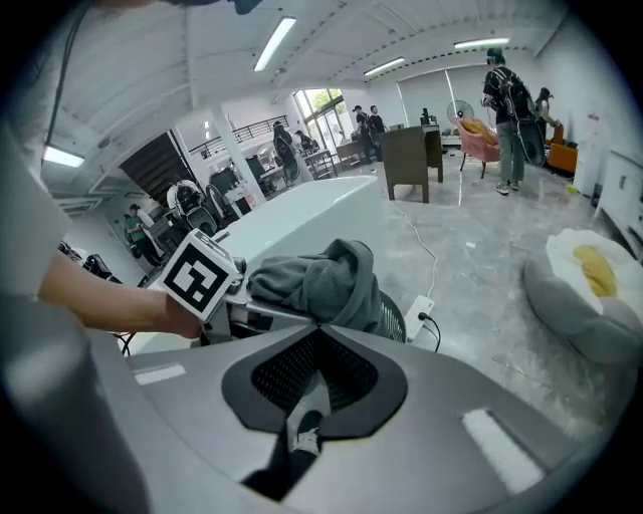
depth reading for the cloth at [323, 280] (cm): 18.3
the spot at [442, 209] distance from viewpoint (cm): 115.2
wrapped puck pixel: not found
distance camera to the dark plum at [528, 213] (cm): no dark plum visible
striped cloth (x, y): striped cloth not found
